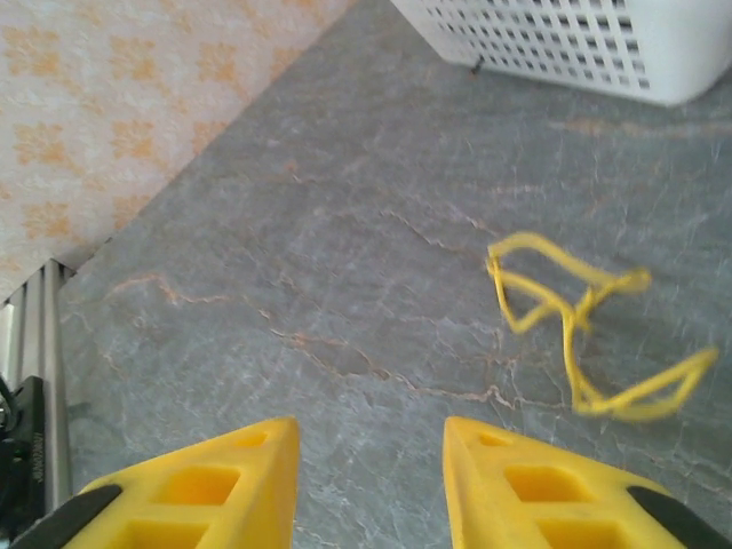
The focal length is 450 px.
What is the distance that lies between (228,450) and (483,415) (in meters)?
0.145

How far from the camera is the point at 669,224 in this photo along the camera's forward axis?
199mm

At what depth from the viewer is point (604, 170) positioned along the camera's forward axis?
23.2cm

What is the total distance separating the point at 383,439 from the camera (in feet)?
0.694

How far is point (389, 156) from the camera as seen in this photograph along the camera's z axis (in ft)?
1.078

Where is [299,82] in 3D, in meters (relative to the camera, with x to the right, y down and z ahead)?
(-0.077, -0.202, 0.479)

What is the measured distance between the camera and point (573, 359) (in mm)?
189

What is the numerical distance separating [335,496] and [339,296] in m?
0.113

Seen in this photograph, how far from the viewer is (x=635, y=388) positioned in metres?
0.172

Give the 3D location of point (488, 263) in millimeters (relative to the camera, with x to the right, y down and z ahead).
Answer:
(62, -4, 236)

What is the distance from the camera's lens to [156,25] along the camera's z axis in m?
0.503

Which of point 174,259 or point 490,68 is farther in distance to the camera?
point 174,259

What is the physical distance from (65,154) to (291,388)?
0.454m

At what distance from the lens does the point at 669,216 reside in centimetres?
20.1

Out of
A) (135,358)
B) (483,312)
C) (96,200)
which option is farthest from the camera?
(96,200)

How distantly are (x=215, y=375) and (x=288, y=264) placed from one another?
3.51 inches

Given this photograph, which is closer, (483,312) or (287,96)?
(483,312)
